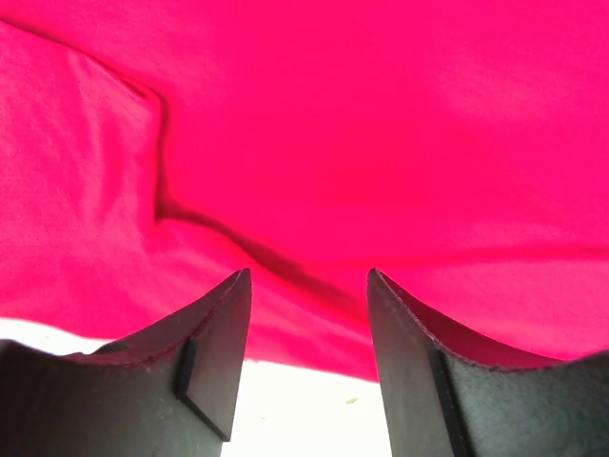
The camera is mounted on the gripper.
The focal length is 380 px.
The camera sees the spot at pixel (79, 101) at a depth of 17.4 cm.
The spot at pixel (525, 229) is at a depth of 17.8 cm.
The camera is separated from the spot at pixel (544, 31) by 13.7 cm.
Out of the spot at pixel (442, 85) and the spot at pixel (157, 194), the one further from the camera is the spot at pixel (157, 194).
